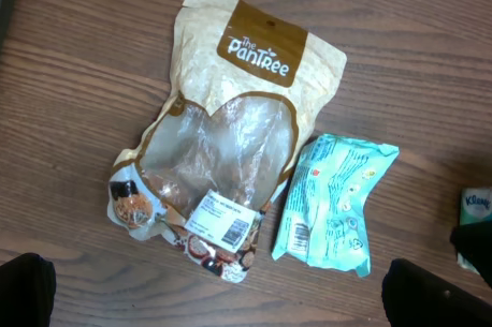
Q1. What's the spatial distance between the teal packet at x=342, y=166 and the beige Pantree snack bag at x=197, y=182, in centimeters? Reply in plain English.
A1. The segment joining the teal packet at x=342, y=166 and the beige Pantree snack bag at x=197, y=182 has a length of 12.0 centimeters.

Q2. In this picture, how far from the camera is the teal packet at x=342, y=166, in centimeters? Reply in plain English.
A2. The teal packet at x=342, y=166 has a depth from the camera of 28.7 centimeters.

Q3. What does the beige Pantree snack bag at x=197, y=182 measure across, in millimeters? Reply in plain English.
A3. The beige Pantree snack bag at x=197, y=182 is roughly 120 millimeters across.

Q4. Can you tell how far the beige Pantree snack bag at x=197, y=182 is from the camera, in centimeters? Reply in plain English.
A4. The camera sees the beige Pantree snack bag at x=197, y=182 at a depth of 27.6 centimeters.

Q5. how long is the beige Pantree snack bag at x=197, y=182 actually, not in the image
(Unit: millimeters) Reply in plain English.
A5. Along its longest axis, the beige Pantree snack bag at x=197, y=182 measures 212 millimeters.

